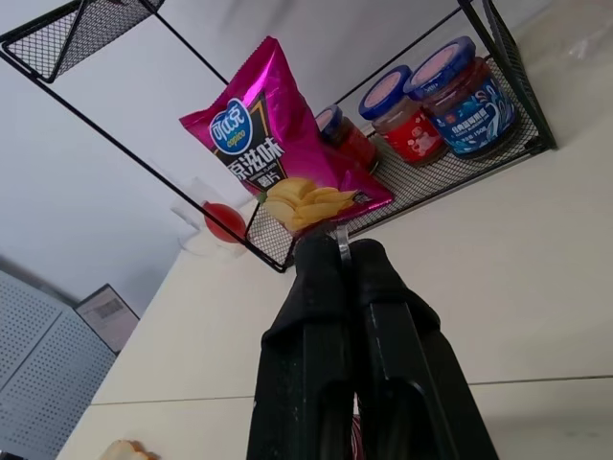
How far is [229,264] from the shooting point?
62.8cm

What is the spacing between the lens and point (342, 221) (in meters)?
0.41

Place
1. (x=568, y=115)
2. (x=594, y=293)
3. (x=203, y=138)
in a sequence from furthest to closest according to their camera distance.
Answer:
(x=203, y=138), (x=568, y=115), (x=594, y=293)

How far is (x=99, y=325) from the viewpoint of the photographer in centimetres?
118.5

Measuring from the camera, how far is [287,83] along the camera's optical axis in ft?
1.12

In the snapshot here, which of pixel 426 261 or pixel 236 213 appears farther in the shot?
pixel 236 213

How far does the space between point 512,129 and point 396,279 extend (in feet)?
0.94

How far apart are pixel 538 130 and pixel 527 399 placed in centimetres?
18.6

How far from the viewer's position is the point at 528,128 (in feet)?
0.99

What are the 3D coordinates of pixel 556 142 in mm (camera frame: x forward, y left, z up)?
(277, -188, 64)

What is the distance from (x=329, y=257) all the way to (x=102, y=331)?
132.0 centimetres

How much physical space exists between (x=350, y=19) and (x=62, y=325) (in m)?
1.56

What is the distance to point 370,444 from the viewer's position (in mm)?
64

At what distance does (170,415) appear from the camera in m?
0.44

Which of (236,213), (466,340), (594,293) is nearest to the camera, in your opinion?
(594,293)

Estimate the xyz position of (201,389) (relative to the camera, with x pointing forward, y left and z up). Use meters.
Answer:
(0.427, 0.116, -0.184)

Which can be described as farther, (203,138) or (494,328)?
(203,138)

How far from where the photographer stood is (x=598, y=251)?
206mm

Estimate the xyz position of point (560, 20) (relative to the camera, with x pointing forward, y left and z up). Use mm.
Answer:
(355, -245, 198)

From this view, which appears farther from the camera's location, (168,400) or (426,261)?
(168,400)

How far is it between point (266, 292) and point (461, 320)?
0.873 feet

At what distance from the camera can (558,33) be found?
348mm

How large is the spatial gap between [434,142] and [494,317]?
0.626 ft
